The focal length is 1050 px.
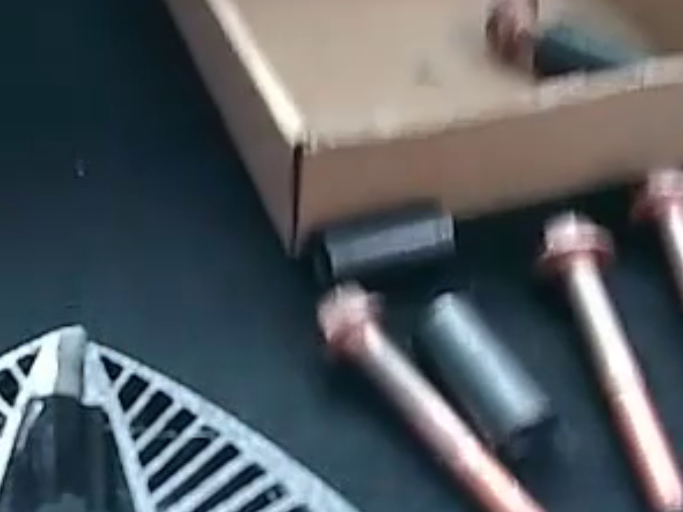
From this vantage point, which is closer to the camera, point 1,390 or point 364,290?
point 1,390

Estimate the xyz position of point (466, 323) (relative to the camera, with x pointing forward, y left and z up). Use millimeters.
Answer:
(247, -28, -15)

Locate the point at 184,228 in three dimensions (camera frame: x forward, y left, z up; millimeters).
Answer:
(279, 42, 7)

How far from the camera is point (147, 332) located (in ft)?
0.834

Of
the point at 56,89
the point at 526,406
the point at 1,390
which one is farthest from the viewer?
the point at 56,89

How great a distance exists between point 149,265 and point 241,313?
0.028 m

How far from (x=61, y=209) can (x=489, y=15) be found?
0.492 ft

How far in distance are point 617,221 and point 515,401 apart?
8.3cm

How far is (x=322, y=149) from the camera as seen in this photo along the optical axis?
0.250 metres

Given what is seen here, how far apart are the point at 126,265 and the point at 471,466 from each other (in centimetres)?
9.9

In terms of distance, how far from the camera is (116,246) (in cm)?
27.2

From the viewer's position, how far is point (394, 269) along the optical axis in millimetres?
267

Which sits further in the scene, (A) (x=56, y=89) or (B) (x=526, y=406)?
(A) (x=56, y=89)

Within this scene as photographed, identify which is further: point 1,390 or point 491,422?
point 491,422

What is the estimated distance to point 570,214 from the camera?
0.974ft

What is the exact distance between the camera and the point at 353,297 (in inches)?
9.80

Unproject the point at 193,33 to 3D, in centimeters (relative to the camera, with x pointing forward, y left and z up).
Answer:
(32.0, 4.5, 6.9)

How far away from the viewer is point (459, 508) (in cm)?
23.3

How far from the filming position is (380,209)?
27.4 cm

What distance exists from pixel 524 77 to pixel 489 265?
0.077m

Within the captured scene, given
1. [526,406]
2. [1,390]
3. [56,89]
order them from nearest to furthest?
[1,390], [526,406], [56,89]

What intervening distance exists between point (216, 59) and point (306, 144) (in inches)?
2.51

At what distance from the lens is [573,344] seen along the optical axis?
267mm
